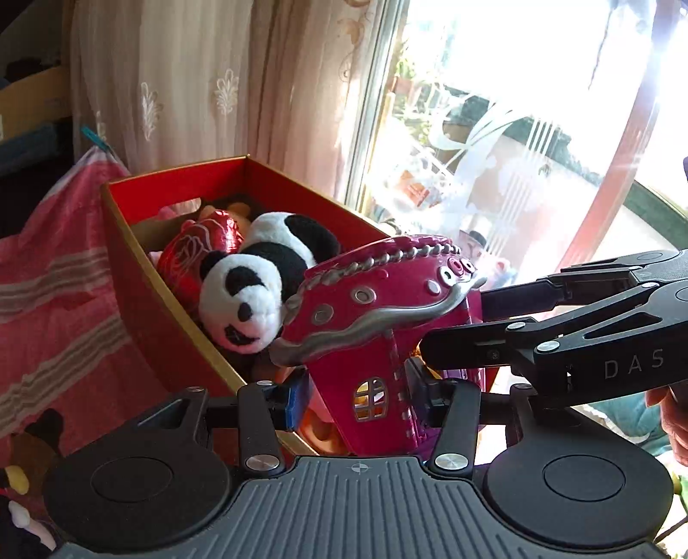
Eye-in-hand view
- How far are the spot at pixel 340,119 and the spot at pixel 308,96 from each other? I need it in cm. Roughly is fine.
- around 9 centimetres
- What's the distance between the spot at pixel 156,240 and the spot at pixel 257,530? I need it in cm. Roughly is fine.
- around 46 centimetres
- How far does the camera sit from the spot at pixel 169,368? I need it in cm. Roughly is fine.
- around 31 centimetres
